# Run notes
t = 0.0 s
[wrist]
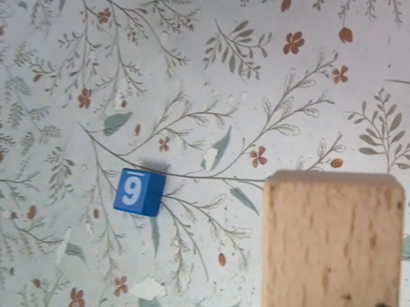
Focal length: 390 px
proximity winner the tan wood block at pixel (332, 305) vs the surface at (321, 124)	the tan wood block at pixel (332, 305)
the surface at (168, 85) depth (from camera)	0.337 meters
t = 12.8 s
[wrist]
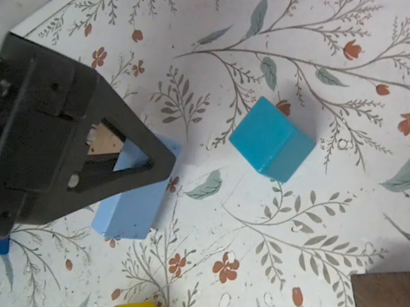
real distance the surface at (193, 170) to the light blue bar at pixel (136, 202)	0.039 meters
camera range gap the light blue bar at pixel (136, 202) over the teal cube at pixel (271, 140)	0.051 meters
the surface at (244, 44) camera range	0.263 meters
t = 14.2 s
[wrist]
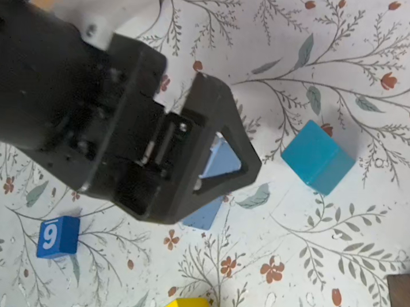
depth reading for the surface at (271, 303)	0.244 meters
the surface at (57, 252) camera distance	0.373 meters
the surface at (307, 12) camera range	0.297 meters
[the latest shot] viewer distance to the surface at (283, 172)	0.268 meters
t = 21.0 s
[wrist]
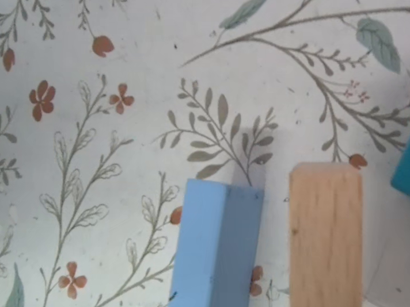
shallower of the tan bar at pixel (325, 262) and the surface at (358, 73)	the tan bar at pixel (325, 262)
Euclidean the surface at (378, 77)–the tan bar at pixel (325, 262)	0.081 meters
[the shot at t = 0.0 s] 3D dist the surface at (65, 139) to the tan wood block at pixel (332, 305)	0.359 meters
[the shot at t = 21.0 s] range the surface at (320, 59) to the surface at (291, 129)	0.027 meters
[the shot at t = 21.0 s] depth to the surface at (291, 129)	0.142 meters
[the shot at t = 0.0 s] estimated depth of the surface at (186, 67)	0.329 meters
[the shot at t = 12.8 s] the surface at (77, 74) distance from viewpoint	0.172 meters
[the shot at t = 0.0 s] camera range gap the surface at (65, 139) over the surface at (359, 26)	0.162 meters
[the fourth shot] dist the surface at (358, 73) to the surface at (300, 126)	0.028 meters
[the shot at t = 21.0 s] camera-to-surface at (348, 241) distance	0.068 meters
